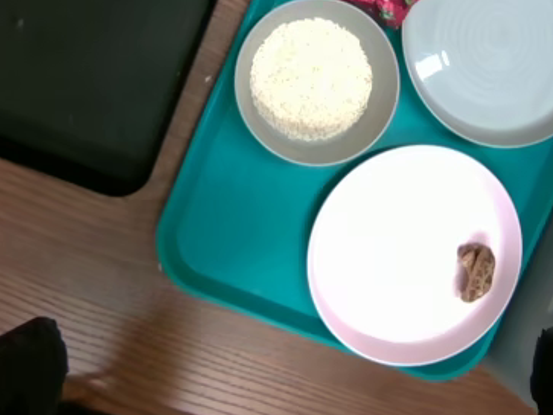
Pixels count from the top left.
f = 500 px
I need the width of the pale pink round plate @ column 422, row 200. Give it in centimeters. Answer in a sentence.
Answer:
To fit around the pale pink round plate @ column 422, row 200, the fingers should spread 18.4 cm.
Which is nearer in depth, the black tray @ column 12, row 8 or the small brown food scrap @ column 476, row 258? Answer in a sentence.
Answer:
Out of the black tray @ column 12, row 8 and the small brown food scrap @ column 476, row 258, closest to the camera is the black tray.
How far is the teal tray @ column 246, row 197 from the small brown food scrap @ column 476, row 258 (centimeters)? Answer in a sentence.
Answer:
From the teal tray @ column 246, row 197 to the small brown food scrap @ column 476, row 258 it is 20.3 cm.
